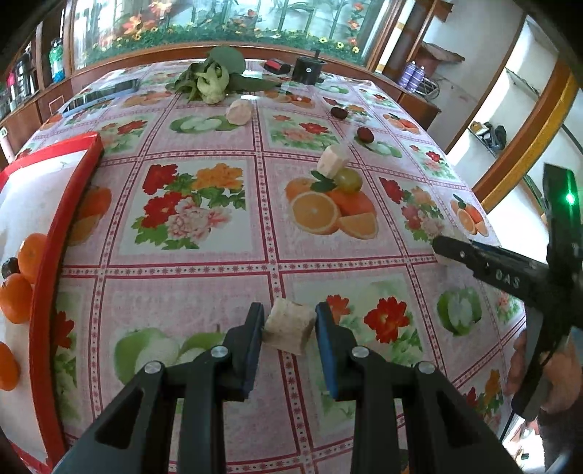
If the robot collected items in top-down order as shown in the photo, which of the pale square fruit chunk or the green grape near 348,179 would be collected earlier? the green grape
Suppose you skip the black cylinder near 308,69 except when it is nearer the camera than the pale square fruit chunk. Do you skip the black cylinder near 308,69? yes
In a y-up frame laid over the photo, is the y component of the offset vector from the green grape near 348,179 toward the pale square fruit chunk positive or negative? negative
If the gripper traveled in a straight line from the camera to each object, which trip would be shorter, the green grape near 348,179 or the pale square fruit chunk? the pale square fruit chunk
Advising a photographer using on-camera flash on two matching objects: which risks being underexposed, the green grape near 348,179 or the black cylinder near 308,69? the black cylinder
